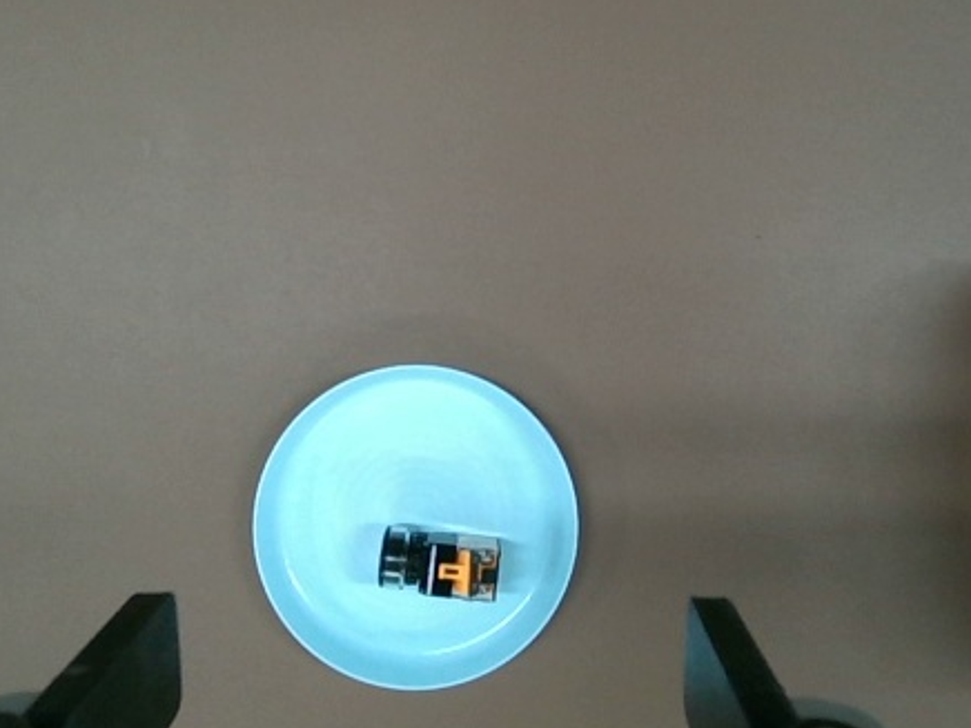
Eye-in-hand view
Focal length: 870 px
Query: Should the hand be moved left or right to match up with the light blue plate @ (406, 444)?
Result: left
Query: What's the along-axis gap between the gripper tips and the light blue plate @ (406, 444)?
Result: approximately 342 millimeters
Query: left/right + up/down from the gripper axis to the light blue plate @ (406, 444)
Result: left 37 millimeters, down 41 millimeters
